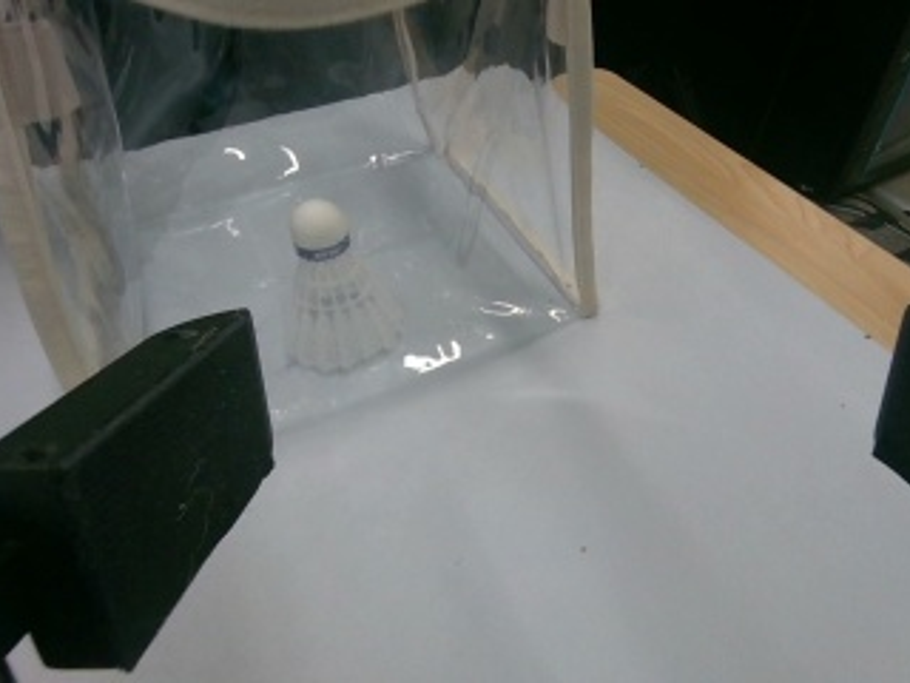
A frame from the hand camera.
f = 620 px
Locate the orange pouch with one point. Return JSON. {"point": null}
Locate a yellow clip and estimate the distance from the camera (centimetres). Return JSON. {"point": null, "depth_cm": null}
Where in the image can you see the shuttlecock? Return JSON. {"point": [331, 300]}
